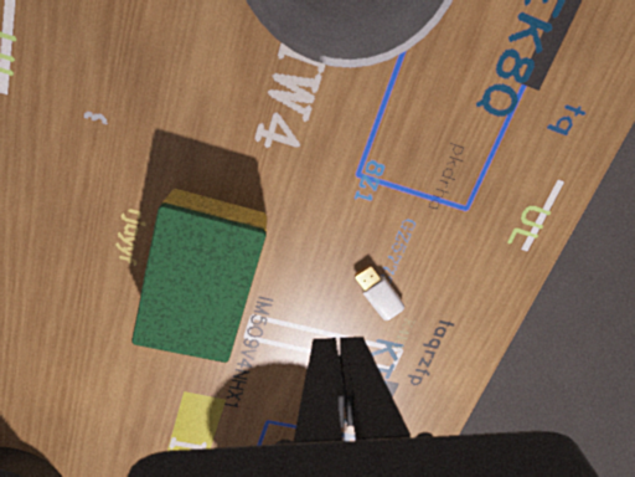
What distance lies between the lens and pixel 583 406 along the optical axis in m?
0.570

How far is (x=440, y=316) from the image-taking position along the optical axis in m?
0.295

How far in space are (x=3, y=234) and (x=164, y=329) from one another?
108mm

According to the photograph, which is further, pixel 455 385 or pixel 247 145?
pixel 455 385

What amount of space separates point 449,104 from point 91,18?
7.49 inches

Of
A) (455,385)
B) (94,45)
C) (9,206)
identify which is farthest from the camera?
(455,385)

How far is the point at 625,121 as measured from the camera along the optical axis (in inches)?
10.10

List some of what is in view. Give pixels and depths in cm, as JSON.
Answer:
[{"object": "plug", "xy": [380, 292], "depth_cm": 27.3}, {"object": "sponge", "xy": [199, 276], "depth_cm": 23.1}]

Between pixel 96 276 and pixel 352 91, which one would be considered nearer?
pixel 352 91

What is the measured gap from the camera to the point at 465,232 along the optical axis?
273 mm

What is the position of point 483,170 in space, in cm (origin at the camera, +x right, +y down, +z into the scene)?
(9.9, -4.0, 25.9)

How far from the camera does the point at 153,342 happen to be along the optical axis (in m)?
0.243

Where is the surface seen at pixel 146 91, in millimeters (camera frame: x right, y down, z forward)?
(-89, -77, 226)

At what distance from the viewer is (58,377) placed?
284 mm

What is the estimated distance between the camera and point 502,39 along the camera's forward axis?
0.233 metres

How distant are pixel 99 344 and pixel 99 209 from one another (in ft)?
0.301

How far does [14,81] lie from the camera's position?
0.716 feet

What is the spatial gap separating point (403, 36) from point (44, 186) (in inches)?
8.05
